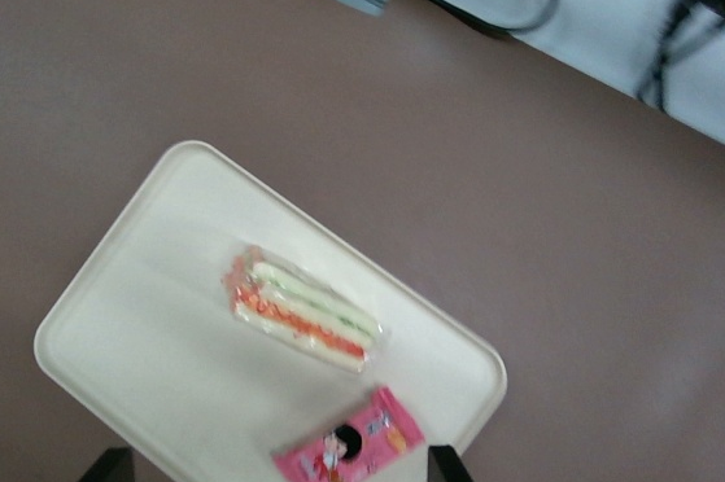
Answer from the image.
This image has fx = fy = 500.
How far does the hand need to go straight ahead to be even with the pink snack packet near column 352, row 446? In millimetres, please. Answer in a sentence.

In the gripper's forward direction, the gap from the tips to the pink snack packet near column 352, row 446 measures 248 millimeters.

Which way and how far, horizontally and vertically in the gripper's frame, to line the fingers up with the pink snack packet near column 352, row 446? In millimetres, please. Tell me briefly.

You'd move 38 millimeters right and 119 millimeters down.

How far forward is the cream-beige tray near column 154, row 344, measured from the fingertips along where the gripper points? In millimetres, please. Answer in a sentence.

The gripper's remaining advance to be level with the cream-beige tray near column 154, row 344 is 312 millimeters.

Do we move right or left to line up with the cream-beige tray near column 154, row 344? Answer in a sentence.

To bring the tool in line with the cream-beige tray near column 154, row 344, nudge it left.

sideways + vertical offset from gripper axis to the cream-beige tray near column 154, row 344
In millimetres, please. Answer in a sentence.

It's 145 millimeters left and 48 millimeters down in the gripper's frame.

